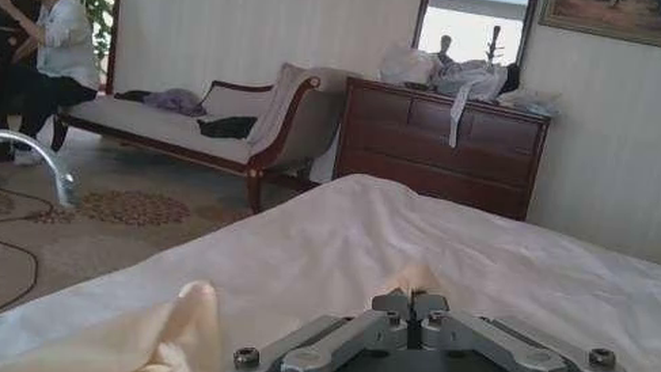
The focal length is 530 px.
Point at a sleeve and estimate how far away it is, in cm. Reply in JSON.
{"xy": [67, 29], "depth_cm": 323.6}
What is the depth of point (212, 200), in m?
3.217
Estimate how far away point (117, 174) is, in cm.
334.1
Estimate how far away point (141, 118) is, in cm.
333.7
